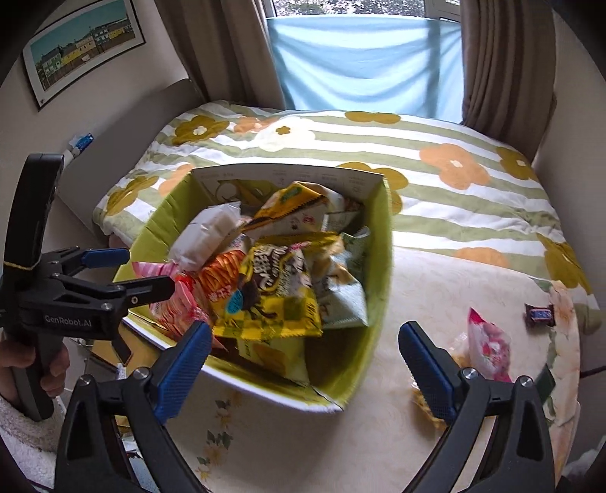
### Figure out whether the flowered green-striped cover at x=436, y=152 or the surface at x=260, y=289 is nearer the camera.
the surface at x=260, y=289

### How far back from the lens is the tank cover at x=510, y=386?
I can't see the tank cover here.

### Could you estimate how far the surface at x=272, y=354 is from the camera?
I'd say 20.7cm.

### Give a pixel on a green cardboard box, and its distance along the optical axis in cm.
x=381, y=303, 16.4cm

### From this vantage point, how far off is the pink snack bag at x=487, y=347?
Somewhere near 17.6cm.

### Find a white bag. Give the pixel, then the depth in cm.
x=206, y=235, 24.0cm

